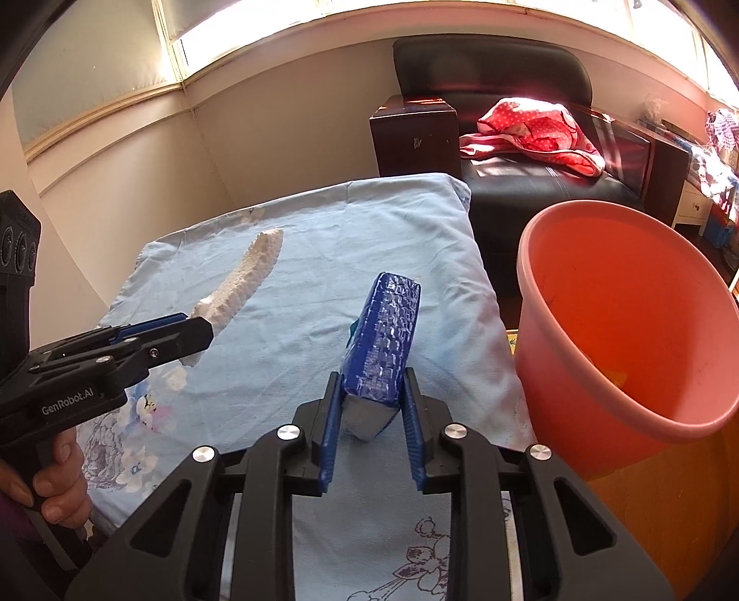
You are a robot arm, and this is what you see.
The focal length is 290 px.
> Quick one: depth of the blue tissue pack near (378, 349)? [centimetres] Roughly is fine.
12 centimetres.
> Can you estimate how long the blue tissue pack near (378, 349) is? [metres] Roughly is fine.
0.09 metres.
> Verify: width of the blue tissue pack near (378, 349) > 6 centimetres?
No.
